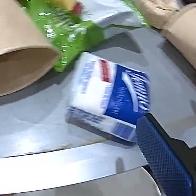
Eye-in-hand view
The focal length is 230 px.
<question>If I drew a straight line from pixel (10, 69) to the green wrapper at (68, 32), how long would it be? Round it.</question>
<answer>It comes to 2 inches.</answer>
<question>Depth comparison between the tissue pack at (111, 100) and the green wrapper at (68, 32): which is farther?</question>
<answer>Probably the green wrapper.</answer>
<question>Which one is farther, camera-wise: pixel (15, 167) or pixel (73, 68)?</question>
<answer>I'd go with pixel (73, 68).</answer>
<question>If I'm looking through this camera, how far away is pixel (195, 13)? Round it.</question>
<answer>Somewhere near 8 inches.</answer>
